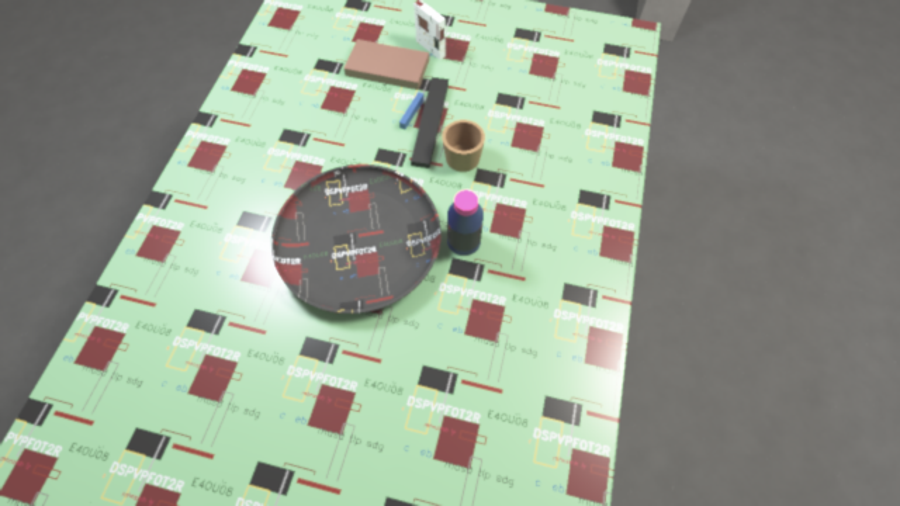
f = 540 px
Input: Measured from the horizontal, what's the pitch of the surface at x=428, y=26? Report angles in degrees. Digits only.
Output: 90
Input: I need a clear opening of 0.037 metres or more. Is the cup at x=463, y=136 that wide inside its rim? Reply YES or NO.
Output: YES
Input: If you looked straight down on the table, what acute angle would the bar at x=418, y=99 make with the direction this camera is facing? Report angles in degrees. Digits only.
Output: 24
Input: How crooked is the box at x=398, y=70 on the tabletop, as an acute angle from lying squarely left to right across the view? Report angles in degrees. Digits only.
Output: 14
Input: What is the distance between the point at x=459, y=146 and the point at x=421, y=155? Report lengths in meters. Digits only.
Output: 0.062
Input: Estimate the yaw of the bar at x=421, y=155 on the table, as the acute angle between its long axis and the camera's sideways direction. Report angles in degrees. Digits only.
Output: 80
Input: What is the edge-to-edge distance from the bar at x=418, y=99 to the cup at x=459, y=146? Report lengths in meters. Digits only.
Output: 0.077
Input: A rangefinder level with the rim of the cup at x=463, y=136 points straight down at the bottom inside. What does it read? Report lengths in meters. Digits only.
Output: 0.046
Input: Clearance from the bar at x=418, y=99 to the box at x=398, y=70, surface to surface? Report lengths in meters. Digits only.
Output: 0.016
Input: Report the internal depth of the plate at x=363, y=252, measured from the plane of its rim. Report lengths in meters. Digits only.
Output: 0.022
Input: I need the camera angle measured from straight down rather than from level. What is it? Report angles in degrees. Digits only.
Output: 27
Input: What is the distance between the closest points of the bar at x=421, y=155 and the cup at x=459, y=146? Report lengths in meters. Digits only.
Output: 0.019
